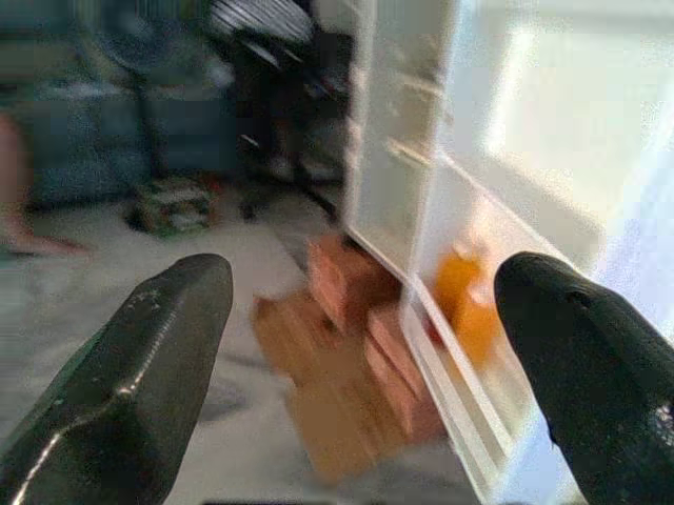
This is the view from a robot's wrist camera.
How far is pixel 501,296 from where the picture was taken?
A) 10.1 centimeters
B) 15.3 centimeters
A
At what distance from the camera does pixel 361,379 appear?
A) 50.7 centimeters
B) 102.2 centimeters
B
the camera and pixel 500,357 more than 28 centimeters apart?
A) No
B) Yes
B
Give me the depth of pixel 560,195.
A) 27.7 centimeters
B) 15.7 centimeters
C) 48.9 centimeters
C
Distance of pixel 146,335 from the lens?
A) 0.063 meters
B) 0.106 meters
A
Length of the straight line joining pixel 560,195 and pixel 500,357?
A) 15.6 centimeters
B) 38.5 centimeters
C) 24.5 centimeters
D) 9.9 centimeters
C
